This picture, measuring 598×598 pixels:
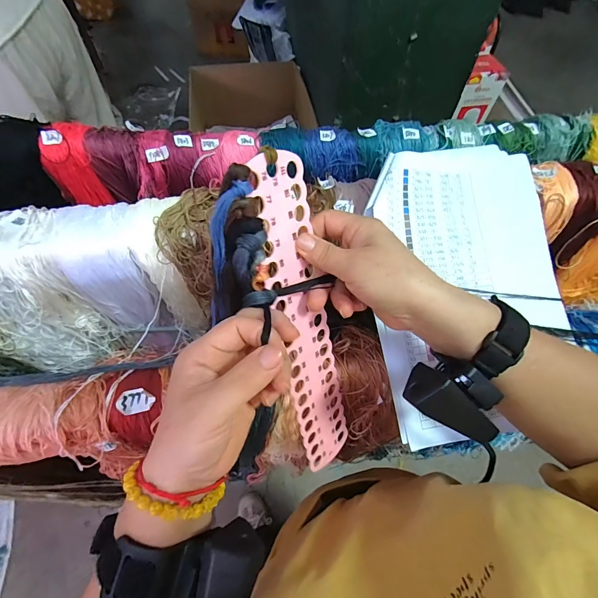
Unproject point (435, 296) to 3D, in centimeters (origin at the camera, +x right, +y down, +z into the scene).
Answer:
(9.3, -0.2, 23.1)

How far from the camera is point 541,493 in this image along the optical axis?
0.21m

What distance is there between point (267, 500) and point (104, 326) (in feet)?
3.24

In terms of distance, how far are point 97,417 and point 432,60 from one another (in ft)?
3.88

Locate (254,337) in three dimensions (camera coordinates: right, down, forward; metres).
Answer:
(-0.028, 0.024, 0.210)

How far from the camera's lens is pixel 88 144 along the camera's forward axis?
0.46m

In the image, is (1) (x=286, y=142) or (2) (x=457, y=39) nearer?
(1) (x=286, y=142)

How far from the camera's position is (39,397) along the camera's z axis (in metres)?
0.29

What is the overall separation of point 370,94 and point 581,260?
0.78 meters

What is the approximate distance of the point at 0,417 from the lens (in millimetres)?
276

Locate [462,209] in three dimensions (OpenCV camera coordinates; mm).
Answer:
(186, -101, 383)

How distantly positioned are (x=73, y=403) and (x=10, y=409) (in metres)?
0.05

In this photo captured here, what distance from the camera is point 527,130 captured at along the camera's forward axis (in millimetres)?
603

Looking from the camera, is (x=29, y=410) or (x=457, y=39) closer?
(x=29, y=410)

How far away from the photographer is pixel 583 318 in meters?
0.41

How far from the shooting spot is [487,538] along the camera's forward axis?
0.636ft

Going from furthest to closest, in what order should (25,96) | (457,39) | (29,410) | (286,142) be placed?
1. (457,39)
2. (25,96)
3. (286,142)
4. (29,410)

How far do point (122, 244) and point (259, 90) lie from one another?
1596mm

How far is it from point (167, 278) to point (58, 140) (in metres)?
0.27

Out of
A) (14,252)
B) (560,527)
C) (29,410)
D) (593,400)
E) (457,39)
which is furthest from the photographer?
(457,39)

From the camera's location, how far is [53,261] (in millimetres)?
345

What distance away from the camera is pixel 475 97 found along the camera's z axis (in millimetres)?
1171

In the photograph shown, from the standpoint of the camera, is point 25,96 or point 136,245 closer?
point 136,245
